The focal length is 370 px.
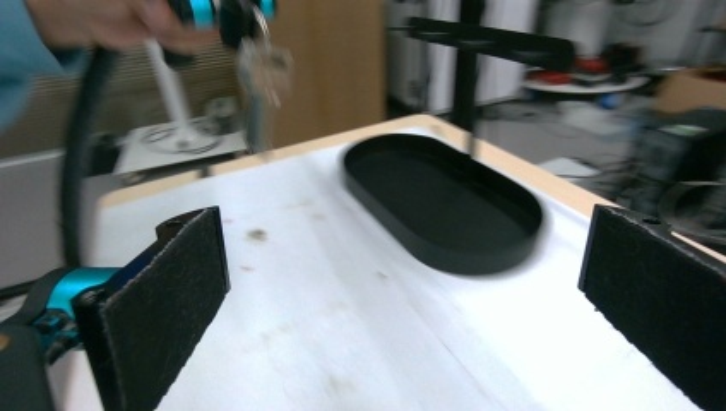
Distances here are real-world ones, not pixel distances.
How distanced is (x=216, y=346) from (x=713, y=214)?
176.3 cm

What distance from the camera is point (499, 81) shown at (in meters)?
2.386

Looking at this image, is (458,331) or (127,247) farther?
(127,247)

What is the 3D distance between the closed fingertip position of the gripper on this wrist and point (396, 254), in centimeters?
27.3

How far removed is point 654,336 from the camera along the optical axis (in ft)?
0.226

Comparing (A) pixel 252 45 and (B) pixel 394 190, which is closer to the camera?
(A) pixel 252 45

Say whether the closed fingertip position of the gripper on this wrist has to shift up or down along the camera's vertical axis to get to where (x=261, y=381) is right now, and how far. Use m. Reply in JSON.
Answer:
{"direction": "down", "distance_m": 0.123}

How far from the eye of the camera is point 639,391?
0.248 meters

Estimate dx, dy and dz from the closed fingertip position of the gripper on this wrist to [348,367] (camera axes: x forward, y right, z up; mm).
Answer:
(165, -19, -115)

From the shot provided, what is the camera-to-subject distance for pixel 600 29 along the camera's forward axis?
254.0cm

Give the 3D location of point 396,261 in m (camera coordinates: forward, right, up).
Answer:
(0.373, 0.034, -0.056)

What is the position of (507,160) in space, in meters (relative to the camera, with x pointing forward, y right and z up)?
(0.573, 0.224, 0.069)

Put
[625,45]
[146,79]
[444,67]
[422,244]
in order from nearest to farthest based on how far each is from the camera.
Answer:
[422,244]
[444,67]
[146,79]
[625,45]

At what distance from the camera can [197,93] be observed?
87.39 inches

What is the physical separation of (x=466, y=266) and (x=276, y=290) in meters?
0.178

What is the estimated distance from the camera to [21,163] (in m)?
2.134

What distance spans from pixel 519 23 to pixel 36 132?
108.06 inches

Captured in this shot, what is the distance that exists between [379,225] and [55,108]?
7.898ft

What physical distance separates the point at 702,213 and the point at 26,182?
10.323 ft

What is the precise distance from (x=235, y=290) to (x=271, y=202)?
0.151 m

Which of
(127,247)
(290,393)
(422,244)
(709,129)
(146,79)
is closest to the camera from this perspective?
(290,393)

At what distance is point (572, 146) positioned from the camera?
1.988 metres

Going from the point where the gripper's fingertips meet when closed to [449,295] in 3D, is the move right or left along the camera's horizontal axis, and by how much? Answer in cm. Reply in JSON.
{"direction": "right", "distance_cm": 6.8}

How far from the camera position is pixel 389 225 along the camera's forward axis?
15.84 inches

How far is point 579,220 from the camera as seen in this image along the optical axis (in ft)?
1.335

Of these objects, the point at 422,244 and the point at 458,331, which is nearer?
the point at 458,331

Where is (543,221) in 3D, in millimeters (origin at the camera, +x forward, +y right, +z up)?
(369, 180, -17)
